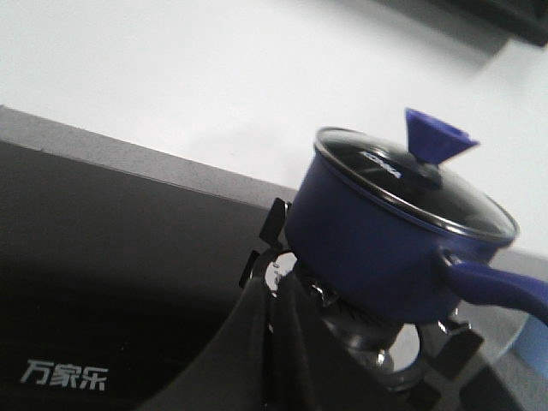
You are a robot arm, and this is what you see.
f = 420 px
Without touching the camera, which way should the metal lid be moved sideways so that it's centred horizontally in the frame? left
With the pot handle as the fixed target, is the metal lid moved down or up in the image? down
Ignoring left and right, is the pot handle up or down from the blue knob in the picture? down
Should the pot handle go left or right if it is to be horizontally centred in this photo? left
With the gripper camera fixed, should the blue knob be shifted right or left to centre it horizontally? left
